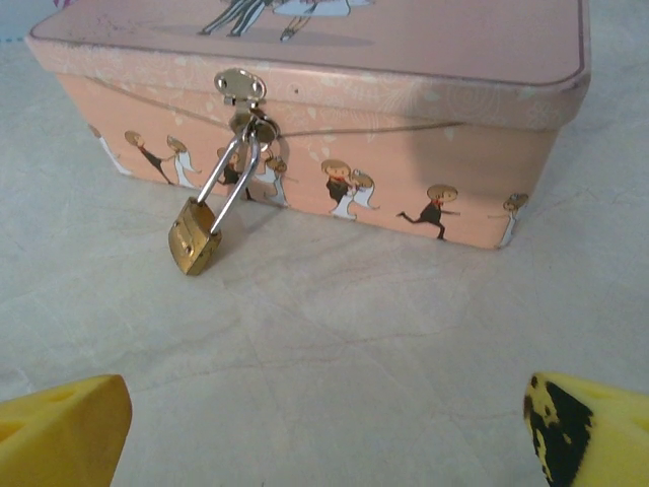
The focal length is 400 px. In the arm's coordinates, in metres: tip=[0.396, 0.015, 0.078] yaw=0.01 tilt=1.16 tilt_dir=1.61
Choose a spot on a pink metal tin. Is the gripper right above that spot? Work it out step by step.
Pink metal tin: pixel (426, 152)
Where the gripper would land: (339, 457)
Error right in the image ~ 0.040 m
Error up in the image ~ 0.095 m
Image right, in the arm's axes = (cos(yaw), sin(yaw)) = (cos(0.01), sin(0.01)) = (1.000, 0.010)
Image up, in the arm's axes = (-sin(yaw), cos(yaw)) = (-0.010, 1.000)
Move = error right * image right + error up * image up = 0.040 * (1.000, 0.010) + 0.095 * (-0.010, 1.000) = (0.039, 0.095) m
Goal = tip + move = (0.396, 0.015) + (0.039, 0.095) = (0.435, 0.110) m
Length of the move = sqrt(0.039**2 + 0.095**2) = 0.103 m
Lined up (within 0.02 m)? 0.103 >= 0.02, so no
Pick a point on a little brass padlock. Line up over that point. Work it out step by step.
Little brass padlock: pixel (194, 238)
Where the gripper would land: (339, 457)
Error right in the image ~ -0.064 m
Error up in the image ~ 0.090 m
Image right, in the arm's axes = (cos(yaw), sin(yaw)) = (cos(0.01), sin(0.01)) = (1.000, 0.010)
Image up, in the arm's axes = (-sin(yaw), cos(yaw)) = (-0.010, 1.000)
Move = error right * image right + error up * image up = -0.064 * (1.000, 0.010) + 0.090 * (-0.010, 1.000) = (-0.065, 0.089) m
Goal = tip + move = (0.396, 0.015) + (-0.065, 0.089) = (0.331, 0.104) m
Length of the move = sqrt((-0.065)**2 + 0.089**2) = 0.110 m
Lined up already (within 0.02 m)? 0.110 >= 0.02, so no
